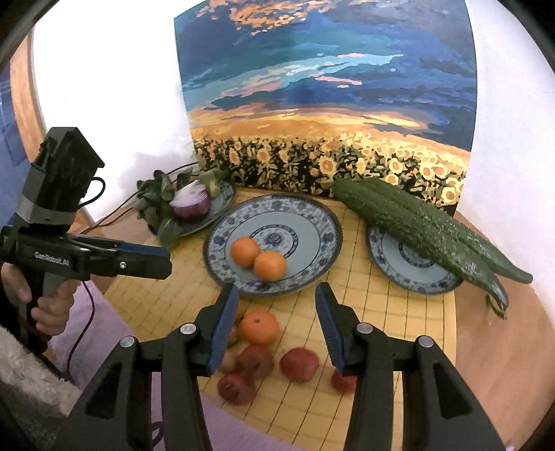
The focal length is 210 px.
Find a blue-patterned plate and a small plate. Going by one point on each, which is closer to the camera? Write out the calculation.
Blue-patterned plate: at (293, 226), depth ≈ 29.0 cm
Small plate: at (411, 271), depth ≈ 20.8 cm
Compare the depths: 20.8 < 29.0
Closer: small plate
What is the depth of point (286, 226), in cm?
29.2
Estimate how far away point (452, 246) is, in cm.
17.1
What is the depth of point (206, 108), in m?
0.327
